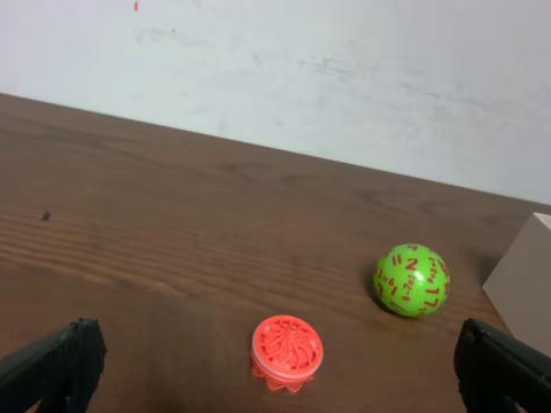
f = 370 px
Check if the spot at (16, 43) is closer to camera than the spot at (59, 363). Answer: no
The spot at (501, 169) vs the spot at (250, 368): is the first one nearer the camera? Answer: no
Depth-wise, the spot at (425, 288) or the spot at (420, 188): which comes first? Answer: the spot at (425, 288)
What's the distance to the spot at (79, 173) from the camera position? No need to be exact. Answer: roughly 17 inches
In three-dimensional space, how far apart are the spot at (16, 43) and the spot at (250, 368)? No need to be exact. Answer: roughly 22 inches
